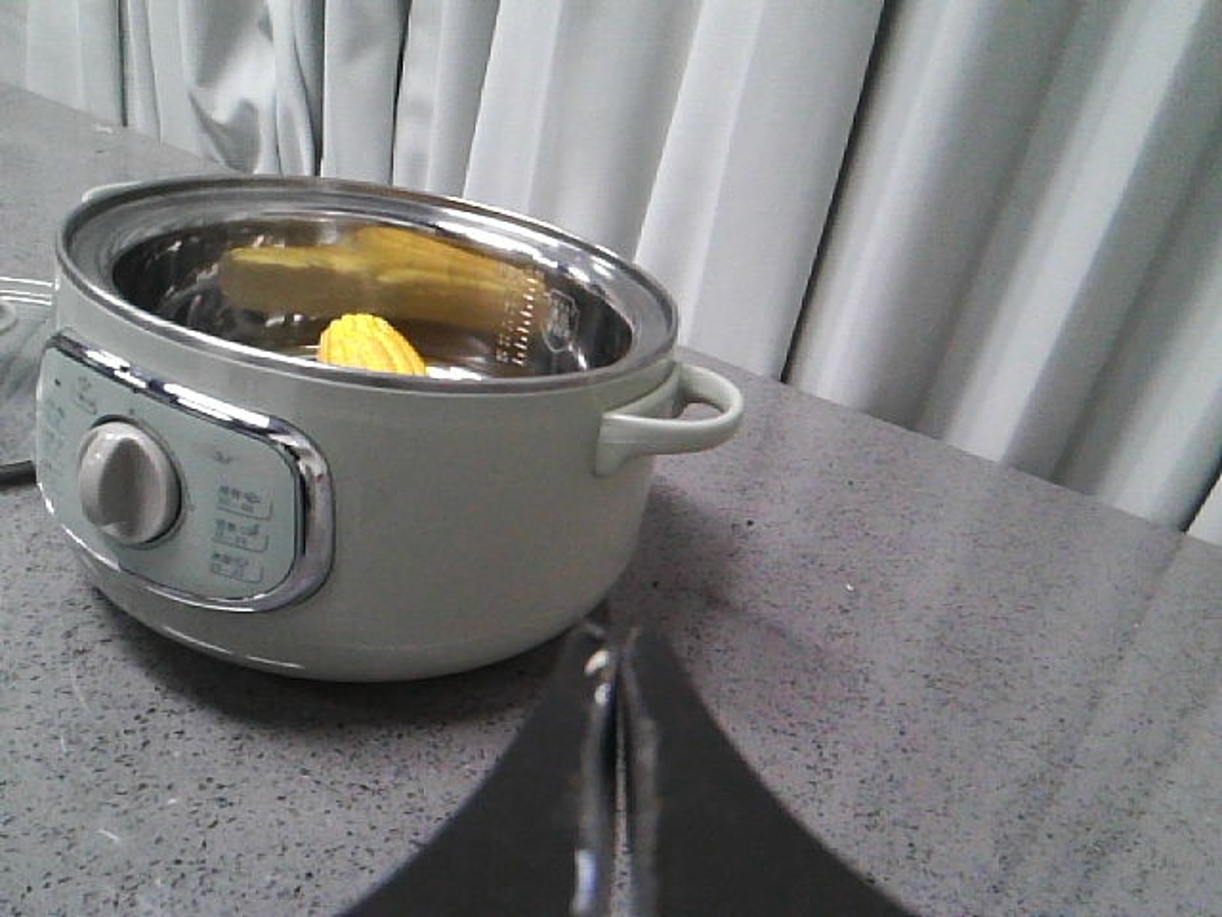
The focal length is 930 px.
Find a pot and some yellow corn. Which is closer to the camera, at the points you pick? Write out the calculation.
Pot: pixel (442, 497), depth: about 30.5 cm
Yellow corn: pixel (373, 344), depth: about 41.0 cm
Compare the depths: 30.5 < 41.0
Closer: pot
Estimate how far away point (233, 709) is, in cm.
33.1
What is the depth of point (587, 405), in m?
0.318
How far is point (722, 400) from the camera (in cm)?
36.5
